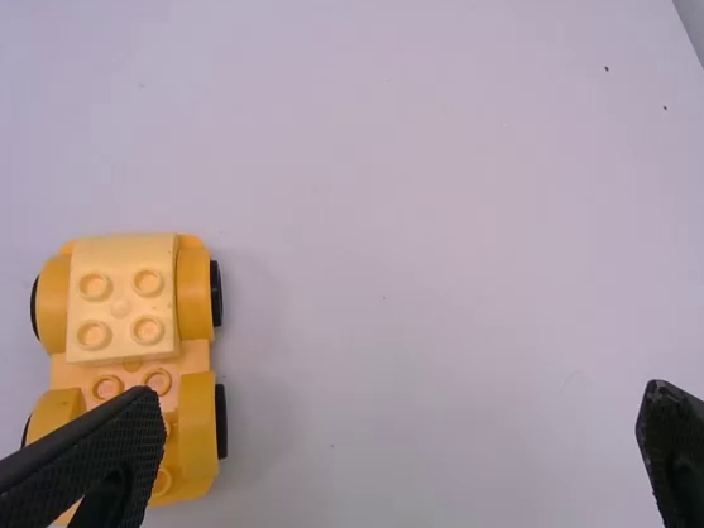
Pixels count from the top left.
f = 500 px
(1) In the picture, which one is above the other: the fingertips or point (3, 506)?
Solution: The fingertips
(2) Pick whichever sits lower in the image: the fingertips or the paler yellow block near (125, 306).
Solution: The fingertips
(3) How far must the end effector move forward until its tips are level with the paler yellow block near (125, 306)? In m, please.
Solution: 0.065 metres
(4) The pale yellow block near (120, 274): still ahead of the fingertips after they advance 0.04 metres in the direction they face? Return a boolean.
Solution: True
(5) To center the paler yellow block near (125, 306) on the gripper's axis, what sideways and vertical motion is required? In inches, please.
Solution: Left 3.6 inches and down 0.8 inches
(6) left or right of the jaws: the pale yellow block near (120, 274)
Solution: Left
